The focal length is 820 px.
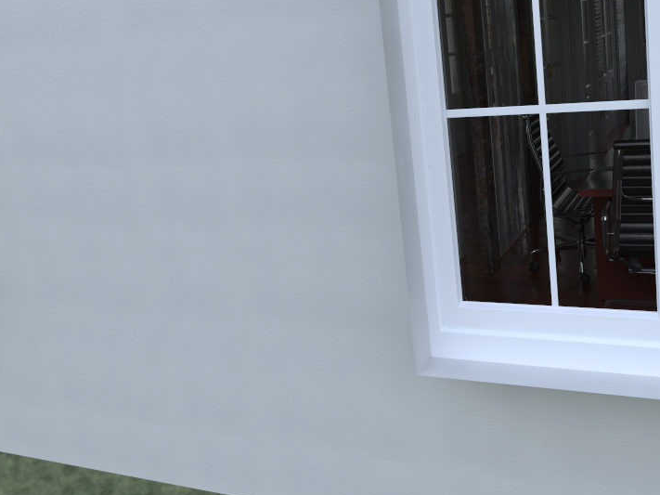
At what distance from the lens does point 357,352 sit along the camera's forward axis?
109 inches

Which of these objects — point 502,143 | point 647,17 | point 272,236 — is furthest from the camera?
point 502,143

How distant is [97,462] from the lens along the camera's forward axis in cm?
351

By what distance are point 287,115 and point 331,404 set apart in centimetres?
100

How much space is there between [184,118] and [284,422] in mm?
1127

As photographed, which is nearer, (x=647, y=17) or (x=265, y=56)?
(x=647, y=17)

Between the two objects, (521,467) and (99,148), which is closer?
(521,467)

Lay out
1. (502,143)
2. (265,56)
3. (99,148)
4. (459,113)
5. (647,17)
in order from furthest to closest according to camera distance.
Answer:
(502,143)
(99,148)
(265,56)
(459,113)
(647,17)

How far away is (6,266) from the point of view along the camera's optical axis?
3426mm

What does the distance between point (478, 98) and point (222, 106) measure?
263cm

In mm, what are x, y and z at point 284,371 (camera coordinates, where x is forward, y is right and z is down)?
(2925, -158, 431)

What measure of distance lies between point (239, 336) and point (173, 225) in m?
0.46

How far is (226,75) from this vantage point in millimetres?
2682

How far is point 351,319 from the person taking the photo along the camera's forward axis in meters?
2.74

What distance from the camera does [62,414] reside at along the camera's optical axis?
3519 millimetres

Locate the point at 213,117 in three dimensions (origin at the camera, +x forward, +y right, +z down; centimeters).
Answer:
(275, -39, -44)

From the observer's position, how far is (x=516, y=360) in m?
2.36

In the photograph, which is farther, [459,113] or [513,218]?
[513,218]

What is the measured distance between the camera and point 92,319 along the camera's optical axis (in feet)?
10.8

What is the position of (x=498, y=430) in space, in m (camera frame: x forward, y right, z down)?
(2.61, 0.52, 0.57)

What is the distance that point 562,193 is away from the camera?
522cm

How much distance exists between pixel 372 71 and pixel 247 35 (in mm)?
452

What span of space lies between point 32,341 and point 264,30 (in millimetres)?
1737
